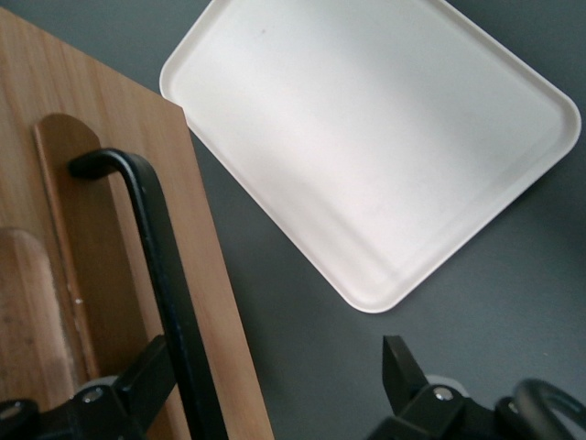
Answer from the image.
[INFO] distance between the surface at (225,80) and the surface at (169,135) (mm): 222
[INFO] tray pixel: (366,137)
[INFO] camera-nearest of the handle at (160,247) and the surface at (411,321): handle at (160,247)
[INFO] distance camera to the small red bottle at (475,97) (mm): small red bottle not found
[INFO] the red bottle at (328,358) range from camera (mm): not in the image
